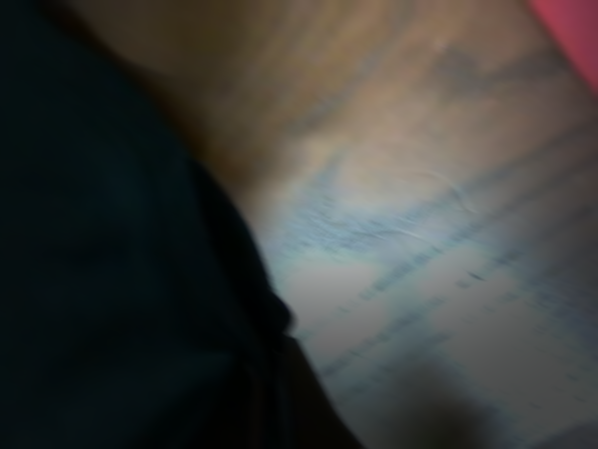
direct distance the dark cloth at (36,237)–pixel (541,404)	24 cm.
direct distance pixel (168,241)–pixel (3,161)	8 cm.
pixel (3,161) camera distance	16 cm.
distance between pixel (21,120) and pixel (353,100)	13 cm.
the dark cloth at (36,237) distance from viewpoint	17 cm.
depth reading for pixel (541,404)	19 cm.
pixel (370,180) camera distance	16 cm.
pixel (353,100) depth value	15 cm.
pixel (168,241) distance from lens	17 cm.
